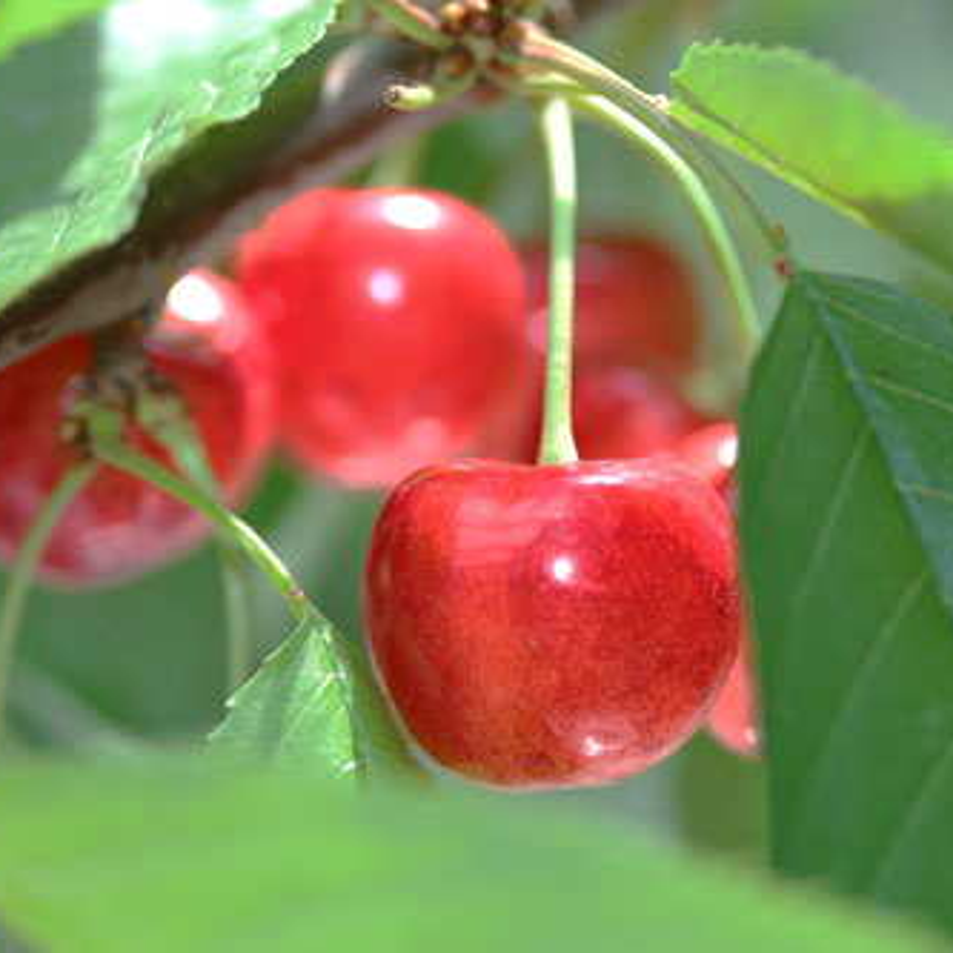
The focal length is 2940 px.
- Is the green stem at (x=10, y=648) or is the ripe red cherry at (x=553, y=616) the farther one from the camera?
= green stem
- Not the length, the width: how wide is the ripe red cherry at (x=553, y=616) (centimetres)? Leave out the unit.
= 2.2
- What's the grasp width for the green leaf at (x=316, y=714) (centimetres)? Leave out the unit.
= 1.0
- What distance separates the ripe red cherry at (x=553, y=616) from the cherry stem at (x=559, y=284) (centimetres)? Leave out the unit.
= 2.9
